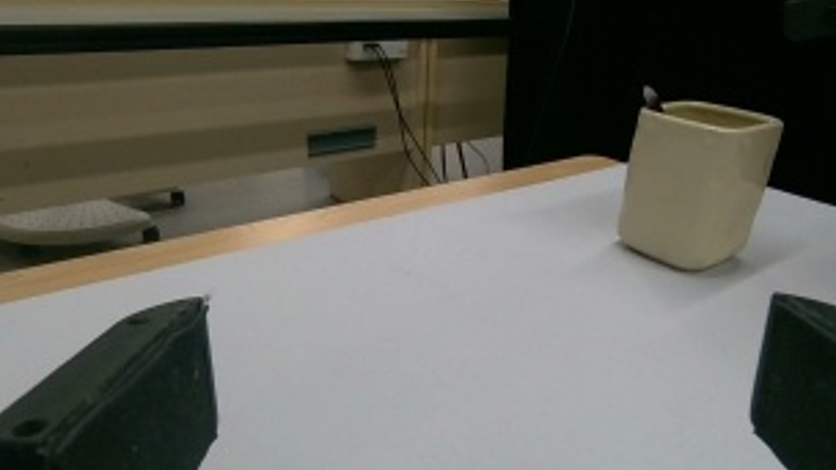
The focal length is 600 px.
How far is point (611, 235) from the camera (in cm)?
50.5
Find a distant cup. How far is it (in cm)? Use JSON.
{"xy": [699, 185], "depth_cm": 41.0}
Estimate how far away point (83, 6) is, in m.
1.144
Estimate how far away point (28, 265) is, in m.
1.717
